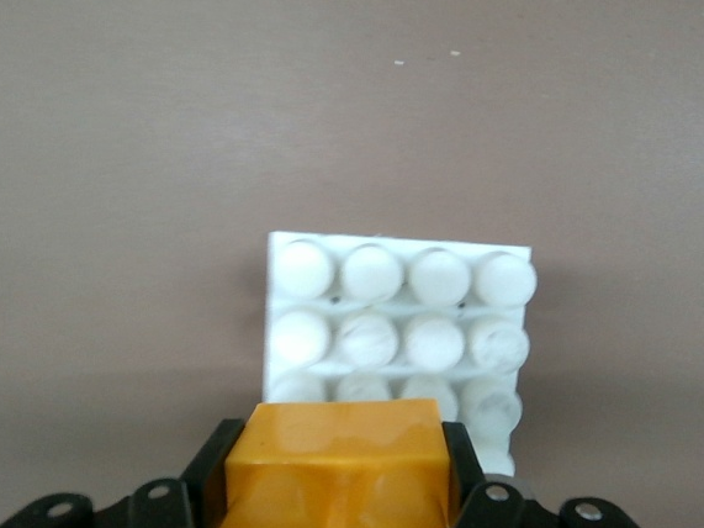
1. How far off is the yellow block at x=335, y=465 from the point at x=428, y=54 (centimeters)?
about 17.7 cm
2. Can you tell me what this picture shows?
A white piece covered in rows of round studs sits against a plain brownish-grey surface, with a glossy orange-yellow part and black bolted arms in front of it at the bottom.
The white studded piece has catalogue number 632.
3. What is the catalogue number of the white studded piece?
632
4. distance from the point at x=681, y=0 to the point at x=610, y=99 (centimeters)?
about 5.5 cm
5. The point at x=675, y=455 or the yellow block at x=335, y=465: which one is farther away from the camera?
the point at x=675, y=455
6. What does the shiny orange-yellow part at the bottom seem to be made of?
Plastic, by the look of it
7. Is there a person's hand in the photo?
No, there isn't.
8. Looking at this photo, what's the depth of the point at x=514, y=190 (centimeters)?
about 22.6 cm
